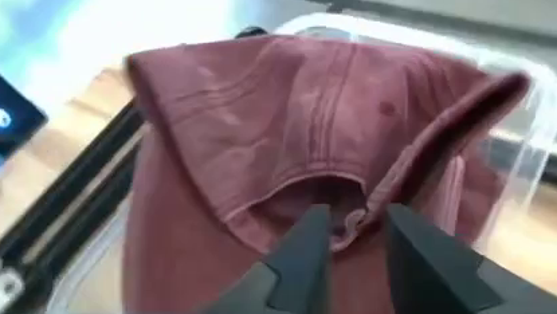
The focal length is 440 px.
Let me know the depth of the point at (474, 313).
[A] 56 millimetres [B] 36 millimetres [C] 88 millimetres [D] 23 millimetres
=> A
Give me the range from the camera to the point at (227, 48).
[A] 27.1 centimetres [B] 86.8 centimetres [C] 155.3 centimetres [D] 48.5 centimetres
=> A
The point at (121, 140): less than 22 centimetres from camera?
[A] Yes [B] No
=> B
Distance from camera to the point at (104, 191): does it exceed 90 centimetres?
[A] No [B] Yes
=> A
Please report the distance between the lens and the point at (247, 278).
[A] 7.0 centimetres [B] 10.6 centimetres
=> A
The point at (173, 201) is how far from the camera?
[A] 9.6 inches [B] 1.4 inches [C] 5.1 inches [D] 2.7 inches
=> A
